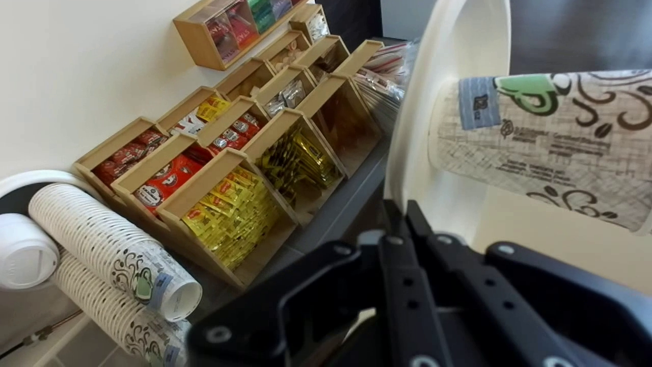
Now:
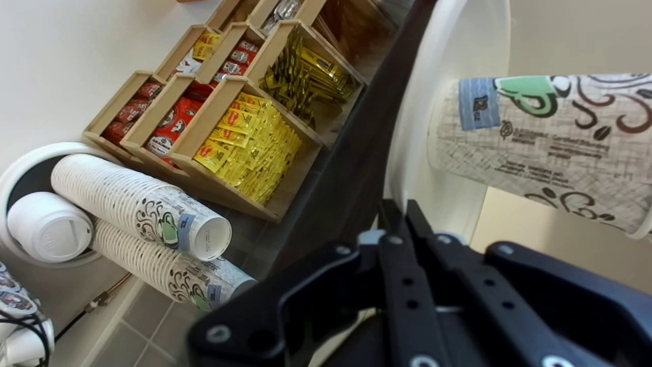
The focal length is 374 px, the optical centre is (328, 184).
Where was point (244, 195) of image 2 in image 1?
[218, 260]
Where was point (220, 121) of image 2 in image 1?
[213, 188]
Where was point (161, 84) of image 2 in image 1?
[161, 135]
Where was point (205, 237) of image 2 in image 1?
[176, 298]
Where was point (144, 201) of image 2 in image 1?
[126, 251]
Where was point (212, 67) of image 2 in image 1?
[214, 131]
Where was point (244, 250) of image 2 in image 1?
[202, 308]
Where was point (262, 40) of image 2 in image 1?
[264, 117]
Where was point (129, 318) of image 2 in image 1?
[63, 356]
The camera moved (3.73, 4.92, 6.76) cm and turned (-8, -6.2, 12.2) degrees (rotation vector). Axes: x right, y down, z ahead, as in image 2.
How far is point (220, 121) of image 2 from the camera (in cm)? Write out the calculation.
In image 1: (213, 188)
Lens distortion: small
Corrected for the turn = (213, 188) rotated by (8, 6.2, -12.2) degrees = (253, 156)
Disparity in y = 156 - 121 = 35 px
Pixels from centre = 156 - 184 = -28 px
Depth = (focal length · move down - pixels from centre · move ahead) / disparity = (374 · 4.92 - (-28) · 6.76) / 35 = (1840.08 - (-189.28)) / 35 = 2029.36 / 35 = 58.0 cm
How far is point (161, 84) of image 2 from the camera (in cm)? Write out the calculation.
In image 1: (161, 135)
Lens distortion: small
Corrected for the turn = (161, 135) rotated by (8, 6.2, -12.2) degrees = (193, 116)
Disparity in x = 193 - 161 = 32 px
Pixels from centre = 193 - 328 = -135 px
Depth = (focal length · move right - pixels from centre · move ahead) / disparity = (374 · 3.73 - (-135) · 6.76) / 32 = (1395.02 - (-912.6)) / 32 = 2307.62 / 32 = 72.1 cm
